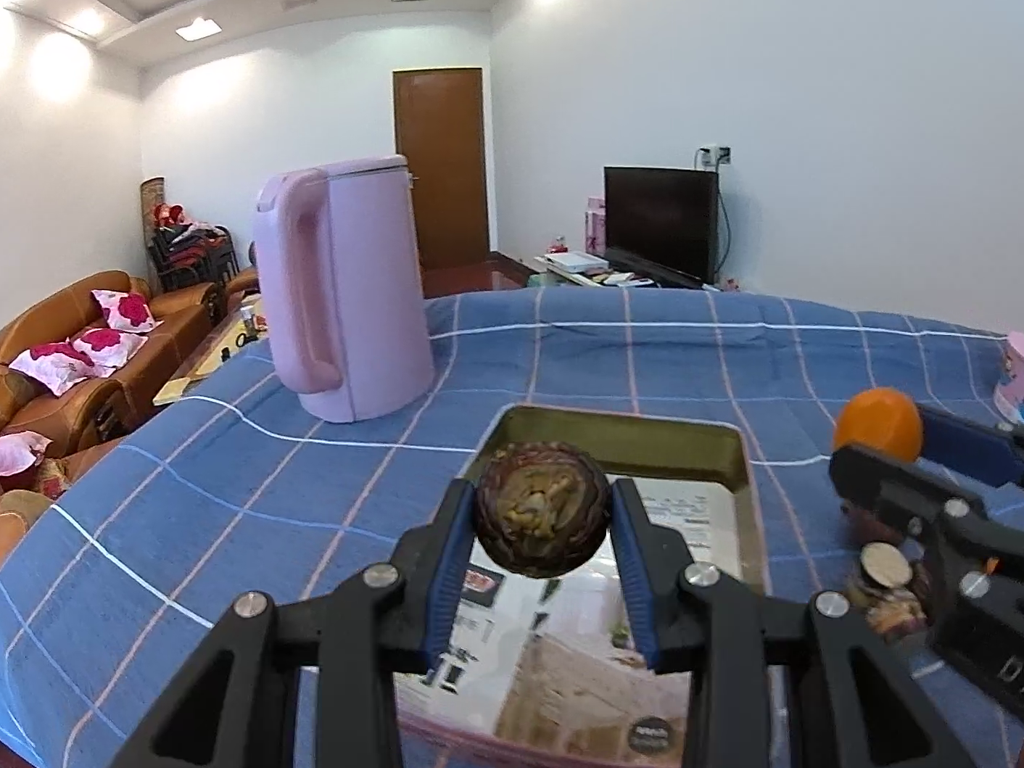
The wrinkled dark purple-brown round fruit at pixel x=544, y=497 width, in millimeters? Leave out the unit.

33

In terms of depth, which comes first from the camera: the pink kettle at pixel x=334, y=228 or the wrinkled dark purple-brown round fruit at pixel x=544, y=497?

wrinkled dark purple-brown round fruit

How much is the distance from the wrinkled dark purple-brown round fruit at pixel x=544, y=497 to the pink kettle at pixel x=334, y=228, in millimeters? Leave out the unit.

275

